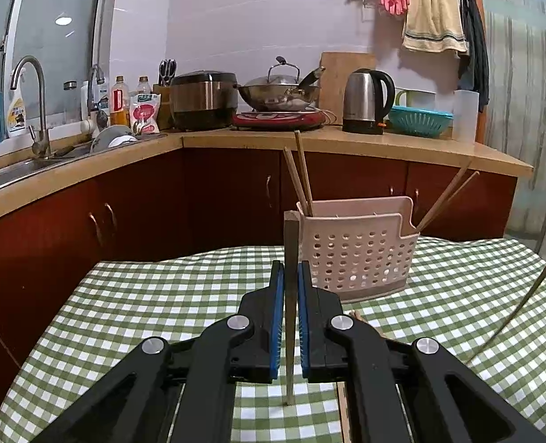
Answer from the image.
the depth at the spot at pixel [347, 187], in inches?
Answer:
29.9 in.
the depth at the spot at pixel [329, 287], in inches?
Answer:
15.4 in.
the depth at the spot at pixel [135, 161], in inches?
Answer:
26.9 in.
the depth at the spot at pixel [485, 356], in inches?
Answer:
10.0 in.
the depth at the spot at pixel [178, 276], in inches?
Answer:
18.4 in.
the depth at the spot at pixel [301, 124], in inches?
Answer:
34.3 in.
